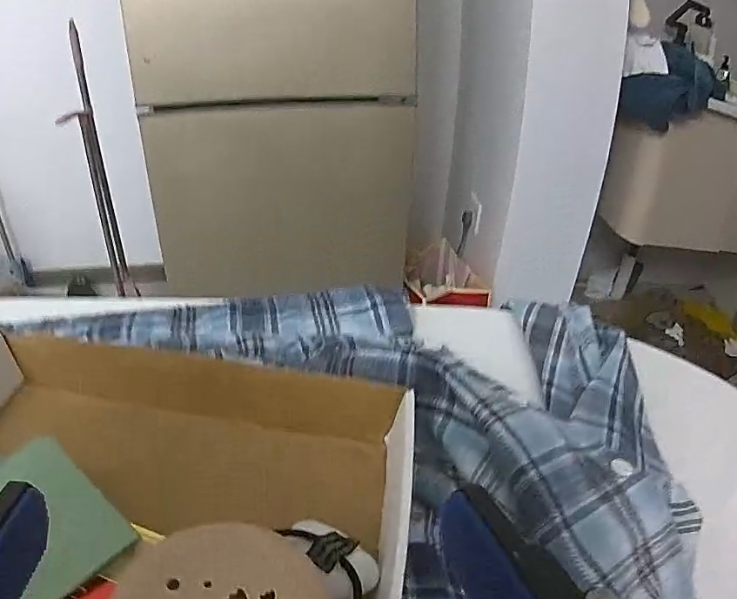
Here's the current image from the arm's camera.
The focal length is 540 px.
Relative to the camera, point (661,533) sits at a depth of 214 millimeters.
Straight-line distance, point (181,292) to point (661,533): 1096 millimeters.
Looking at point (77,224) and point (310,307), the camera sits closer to point (310,307).
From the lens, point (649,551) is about 206 millimeters away.
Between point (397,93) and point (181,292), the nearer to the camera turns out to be point (397,93).
